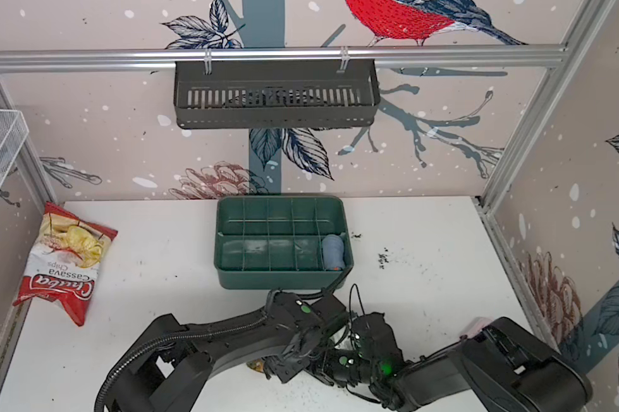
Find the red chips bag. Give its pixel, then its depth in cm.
(69, 249), 105.2 cm
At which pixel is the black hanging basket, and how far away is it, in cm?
(207, 97), 94.7 cm
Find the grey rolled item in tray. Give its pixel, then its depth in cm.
(332, 248), 104.0 cm
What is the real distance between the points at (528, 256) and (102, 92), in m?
1.068
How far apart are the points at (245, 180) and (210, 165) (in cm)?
10.4
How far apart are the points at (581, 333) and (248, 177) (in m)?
0.812
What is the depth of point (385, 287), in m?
1.071
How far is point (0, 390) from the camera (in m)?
0.909
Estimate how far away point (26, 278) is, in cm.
96.4
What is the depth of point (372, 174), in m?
1.208
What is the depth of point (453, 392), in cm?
61.2
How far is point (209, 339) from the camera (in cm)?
53.9
